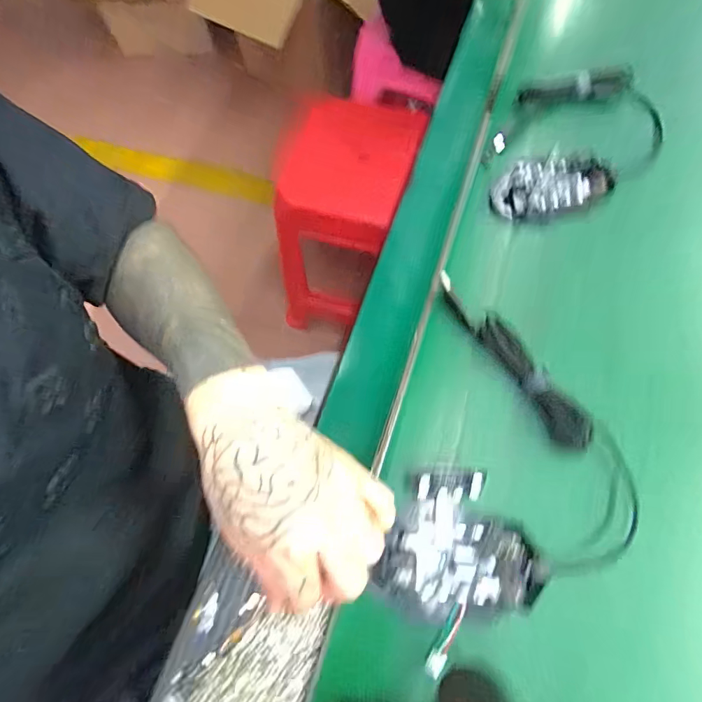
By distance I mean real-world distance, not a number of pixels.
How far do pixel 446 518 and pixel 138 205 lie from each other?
0.328m

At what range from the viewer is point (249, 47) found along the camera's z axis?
1.443 m

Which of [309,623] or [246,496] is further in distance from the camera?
[309,623]

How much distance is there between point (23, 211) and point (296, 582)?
24.2 centimetres

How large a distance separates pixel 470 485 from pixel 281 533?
14.8 cm

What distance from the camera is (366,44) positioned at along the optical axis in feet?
3.447

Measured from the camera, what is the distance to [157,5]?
156.9 centimetres

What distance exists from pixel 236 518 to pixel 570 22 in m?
1.510

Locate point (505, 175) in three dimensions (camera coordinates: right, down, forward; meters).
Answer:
(0.153, -0.173, 0.402)

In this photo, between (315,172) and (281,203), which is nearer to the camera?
(281,203)

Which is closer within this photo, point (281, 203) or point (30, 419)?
point (30, 419)

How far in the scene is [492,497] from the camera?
0.332 metres

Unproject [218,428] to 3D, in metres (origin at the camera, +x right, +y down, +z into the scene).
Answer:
(-0.074, 0.043, 0.226)

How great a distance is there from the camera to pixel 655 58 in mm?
1222

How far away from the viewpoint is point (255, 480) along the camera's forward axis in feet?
0.697

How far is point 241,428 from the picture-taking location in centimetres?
22.5

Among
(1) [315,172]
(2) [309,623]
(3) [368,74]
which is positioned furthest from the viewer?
(1) [315,172]

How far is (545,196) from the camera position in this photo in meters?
0.390

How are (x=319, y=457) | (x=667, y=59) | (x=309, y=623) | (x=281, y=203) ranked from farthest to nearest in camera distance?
(x=667, y=59) → (x=281, y=203) → (x=309, y=623) → (x=319, y=457)

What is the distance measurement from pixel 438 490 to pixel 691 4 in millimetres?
1606

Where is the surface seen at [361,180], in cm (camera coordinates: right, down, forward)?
(4.8, -75.3, 179.9)

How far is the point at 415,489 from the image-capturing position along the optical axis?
0.289 meters

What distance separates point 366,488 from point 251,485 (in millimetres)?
69
